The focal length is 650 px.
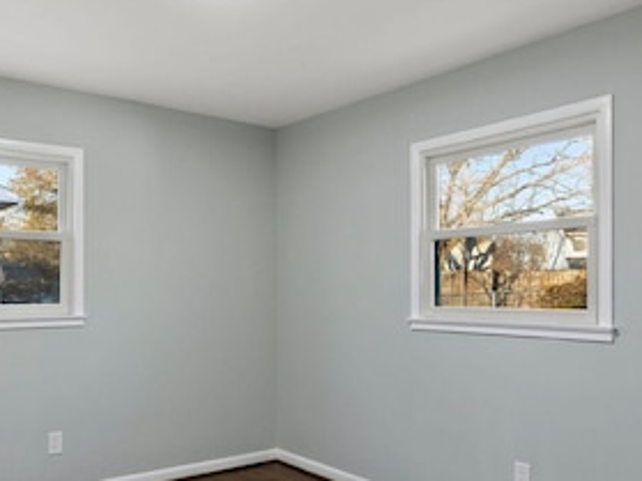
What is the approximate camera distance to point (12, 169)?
146 inches

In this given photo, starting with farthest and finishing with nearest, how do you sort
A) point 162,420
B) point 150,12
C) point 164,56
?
point 162,420, point 164,56, point 150,12

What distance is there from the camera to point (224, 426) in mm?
4470

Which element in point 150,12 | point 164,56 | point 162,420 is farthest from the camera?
point 162,420

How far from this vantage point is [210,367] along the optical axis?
443 centimetres

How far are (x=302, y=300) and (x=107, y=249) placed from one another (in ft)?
4.68

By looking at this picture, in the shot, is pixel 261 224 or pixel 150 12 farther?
pixel 261 224

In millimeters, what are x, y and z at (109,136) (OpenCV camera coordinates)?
(-1355, -643, 4036)

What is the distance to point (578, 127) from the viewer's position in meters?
3.24

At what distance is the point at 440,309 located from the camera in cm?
381

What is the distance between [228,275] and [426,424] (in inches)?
68.5

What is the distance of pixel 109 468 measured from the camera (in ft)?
12.7

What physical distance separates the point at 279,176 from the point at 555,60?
86.4 inches

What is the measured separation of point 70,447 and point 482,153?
294 centimetres

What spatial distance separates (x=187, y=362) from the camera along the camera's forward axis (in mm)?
4312

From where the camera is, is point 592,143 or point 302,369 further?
point 302,369

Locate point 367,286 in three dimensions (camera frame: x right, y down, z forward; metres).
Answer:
(0.27, 0.31, 4.14)

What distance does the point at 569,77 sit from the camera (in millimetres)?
3217

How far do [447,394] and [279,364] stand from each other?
1.56 m

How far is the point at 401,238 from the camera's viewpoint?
13.0ft

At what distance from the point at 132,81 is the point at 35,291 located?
1374 mm

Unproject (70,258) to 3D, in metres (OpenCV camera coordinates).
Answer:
(-1.56, 0.12, 3.85)

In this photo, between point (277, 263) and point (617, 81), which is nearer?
point (617, 81)
